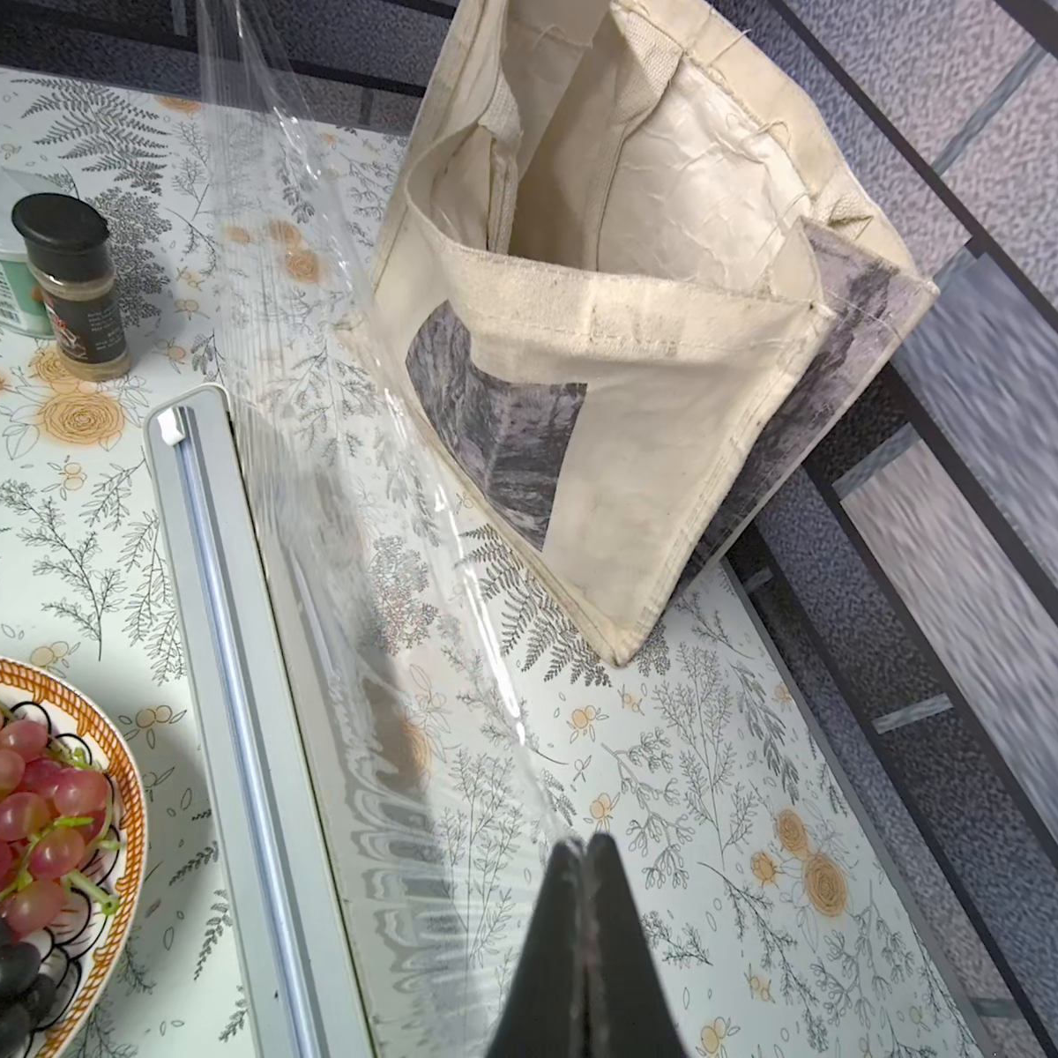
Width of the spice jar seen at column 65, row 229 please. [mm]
Roughly 42 millimetres.

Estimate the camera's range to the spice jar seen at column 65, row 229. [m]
The spice jar seen at column 65, row 229 sits about 0.331 metres away.

